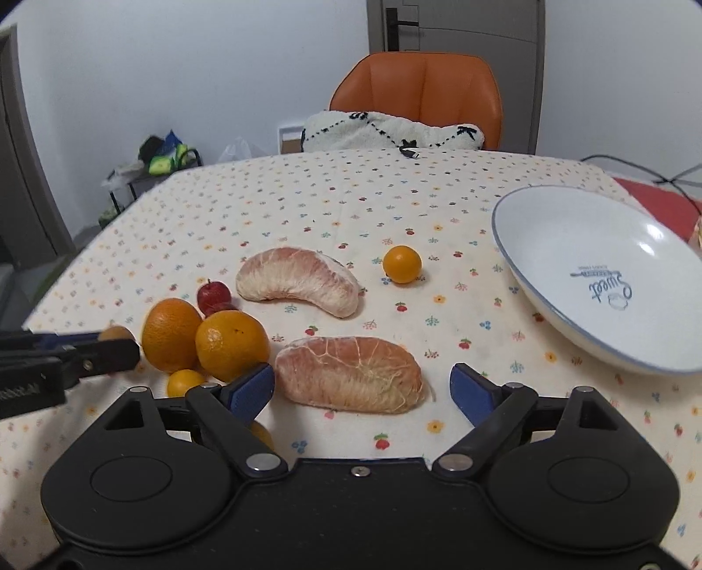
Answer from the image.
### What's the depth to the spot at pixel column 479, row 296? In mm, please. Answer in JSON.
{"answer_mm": 207}

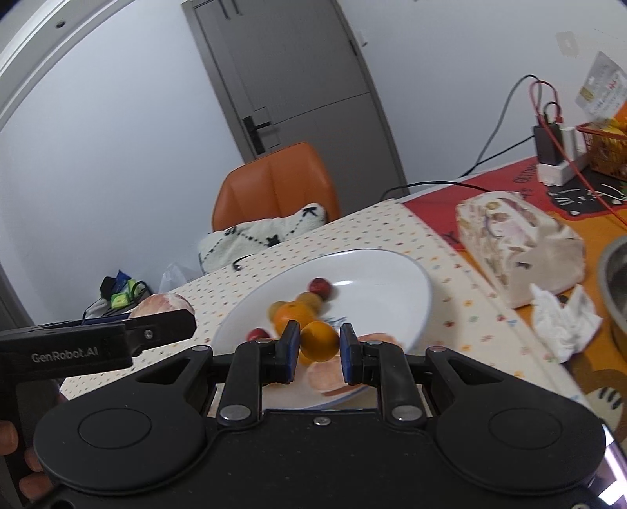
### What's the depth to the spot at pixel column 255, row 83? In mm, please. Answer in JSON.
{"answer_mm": 1459}

